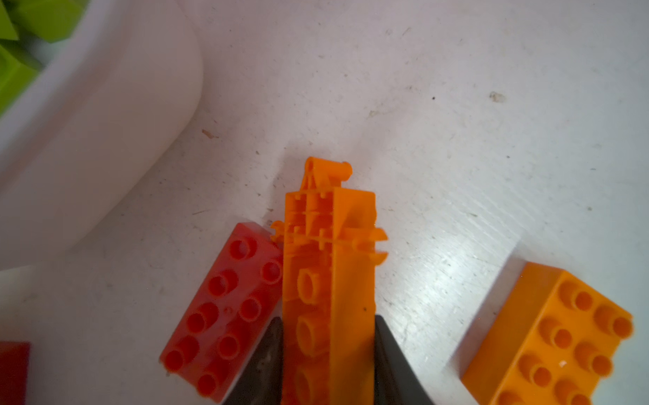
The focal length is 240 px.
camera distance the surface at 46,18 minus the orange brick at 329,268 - 0.040 metres
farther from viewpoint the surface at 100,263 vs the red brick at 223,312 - the surface at 100,263
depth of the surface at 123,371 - 0.120 metres
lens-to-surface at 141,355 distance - 0.120 metres
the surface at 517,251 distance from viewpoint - 0.117 metres
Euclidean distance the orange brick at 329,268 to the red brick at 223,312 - 0.055 metres
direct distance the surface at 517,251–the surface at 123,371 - 0.204 metres
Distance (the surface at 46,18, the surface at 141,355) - 0.165 metres
